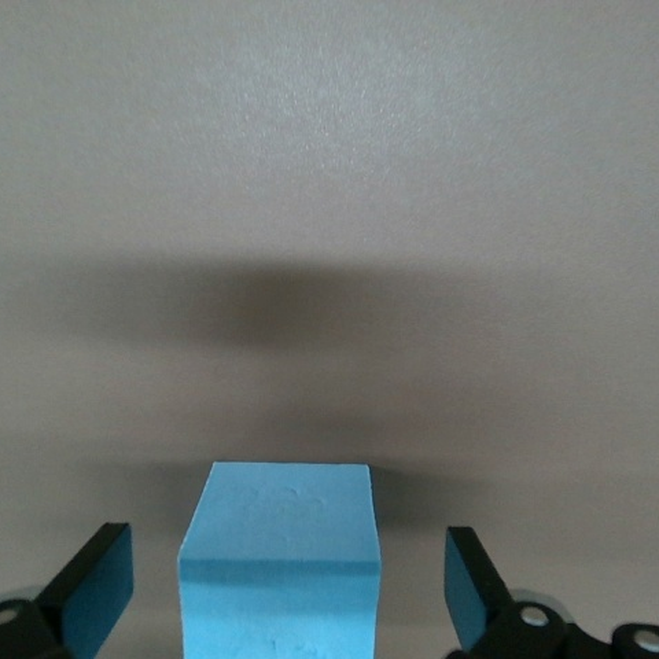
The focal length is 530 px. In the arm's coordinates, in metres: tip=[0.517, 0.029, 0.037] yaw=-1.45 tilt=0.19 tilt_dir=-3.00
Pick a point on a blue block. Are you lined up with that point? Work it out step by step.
Blue block: at (279, 563)
Where the gripper would land: (290, 536)
Gap right in the picture ≈ -0.002 m
Gap up in the picture ≈ 0.004 m
Picture right, in the arm's axes = (cos(yaw), sin(yaw)) = (cos(-1.45), sin(-1.45)) = (0.121, -0.993)
Picture up, in the arm's axes = (-sin(yaw), cos(yaw)) = (0.993, 0.121)
Move = gap right × picture right + gap up × picture up = -0.002 × (0.121, -0.993) + 0.004 × (0.993, 0.121) = (0.004, 0.002) m
Target = tip + move = (0.517, 0.029) + (0.004, 0.002) = (0.521, 0.031) m
Length of the move = √(0.004² + 0.002²) = 0.004 m
Lined up (within 0.02 m)? 0.004 < 0.02, so yes
